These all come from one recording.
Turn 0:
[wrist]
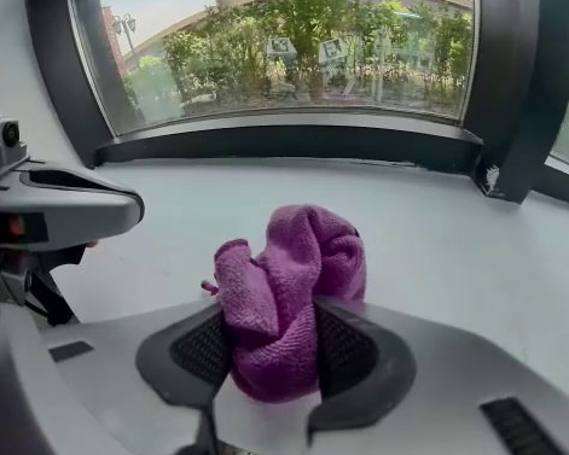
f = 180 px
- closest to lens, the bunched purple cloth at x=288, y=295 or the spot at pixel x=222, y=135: bunched purple cloth at x=288, y=295
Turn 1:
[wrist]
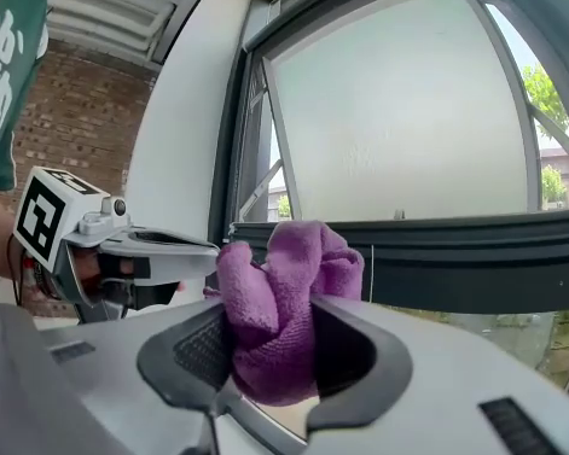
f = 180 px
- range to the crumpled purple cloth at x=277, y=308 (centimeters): 8.2
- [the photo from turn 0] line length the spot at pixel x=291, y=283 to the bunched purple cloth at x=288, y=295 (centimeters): 0.6
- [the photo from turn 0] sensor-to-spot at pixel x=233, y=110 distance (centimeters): 29.1
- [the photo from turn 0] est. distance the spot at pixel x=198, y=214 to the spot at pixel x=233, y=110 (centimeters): 22.6
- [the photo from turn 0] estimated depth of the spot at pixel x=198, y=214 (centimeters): 19.5
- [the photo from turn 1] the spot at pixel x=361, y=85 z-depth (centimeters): 41.5
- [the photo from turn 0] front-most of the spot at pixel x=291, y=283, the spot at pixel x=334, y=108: spot at pixel x=291, y=283
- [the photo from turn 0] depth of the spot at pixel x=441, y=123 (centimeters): 17.5
